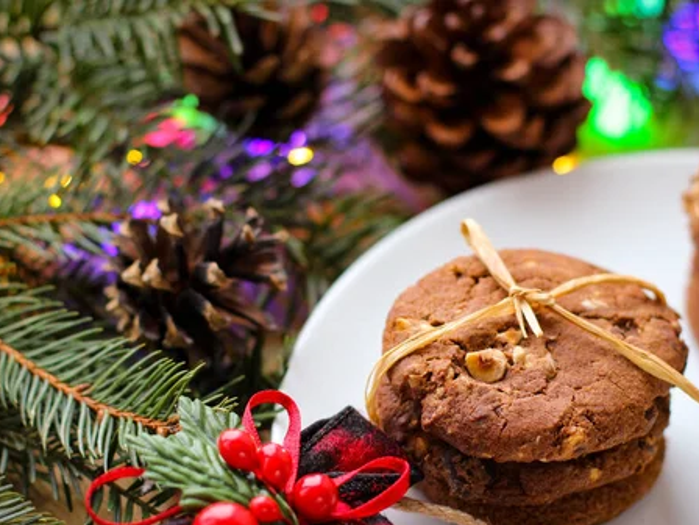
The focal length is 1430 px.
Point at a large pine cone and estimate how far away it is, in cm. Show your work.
Location: (198, 285)
Opposite edges: (117, 267), (281, 289)
Apparent span = √((281 − 117)² + (289 − 267)²) = 165 px
True span ≈ 4.3 cm
Depth = focal length × true span / apparent span = 1430 × 4.3 / 165 = 37.3 cm
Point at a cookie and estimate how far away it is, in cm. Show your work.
Location: (525, 372)
Opposite edges: (381, 382), (684, 360)
Apparent span = √((684 − 381)² + (382 − 360)²) = 304 px
True span ≈ 7.3 cm
Depth = focal length × true span / apparent span = 1430 × 7.3 / 304 = 34.3 cm
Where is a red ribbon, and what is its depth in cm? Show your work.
Location: (294, 450)
Opposite edges: (94, 522), (403, 460)
Apparent span = √((403 − 94)² + (522 − 460)²) = 315 px
True span ≈ 7.0 cm
Depth = focal length × true span / apparent span = 1430 × 7.0 / 315 = 31.8 cm
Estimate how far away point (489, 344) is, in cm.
35.3
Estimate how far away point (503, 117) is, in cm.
43.9
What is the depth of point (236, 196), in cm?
43.0
